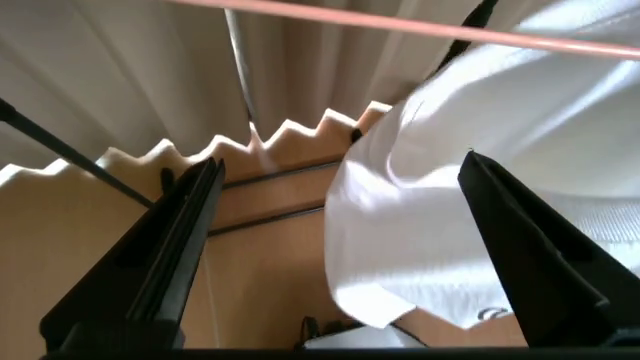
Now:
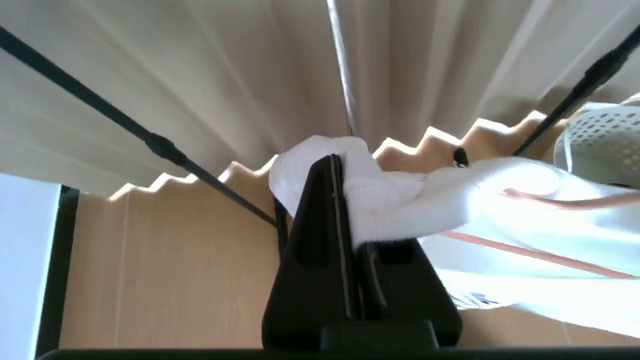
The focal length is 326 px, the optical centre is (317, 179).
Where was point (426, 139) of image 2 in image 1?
[324, 120]
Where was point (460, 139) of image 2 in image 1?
[356, 120]
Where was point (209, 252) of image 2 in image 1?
[80, 256]
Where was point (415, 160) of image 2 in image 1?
[314, 141]
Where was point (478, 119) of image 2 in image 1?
[371, 102]
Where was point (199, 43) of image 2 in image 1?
out of view
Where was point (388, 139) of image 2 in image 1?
[287, 121]
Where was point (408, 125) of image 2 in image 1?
[306, 108]
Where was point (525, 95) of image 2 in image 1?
[411, 79]
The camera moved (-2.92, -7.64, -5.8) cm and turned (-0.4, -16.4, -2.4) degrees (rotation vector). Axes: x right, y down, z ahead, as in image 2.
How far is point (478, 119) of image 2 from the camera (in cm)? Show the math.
Match in image 1: (371, 102)
Lens distortion: small
Corrected for the turn = (371, 102) rotated by (0.4, 16.4, 2.4) degrees = (479, 97)
Parallax in y = 97 - 119 = -22 px
Pixels from centre = 97 - 179 = -82 px
Depth = (focal length * move down - pixels from centre * move ahead) / parallax = (326 * (-7.64) - (-82) * (-5.8)) / (-22) = (-2490.64 - 475.6) / (-22) = -2966.24 / (-22) = 134.8 cm
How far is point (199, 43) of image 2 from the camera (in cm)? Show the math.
Match in image 1: out of view, so can't triangulate
Estimated depth ≈ 71.4 cm
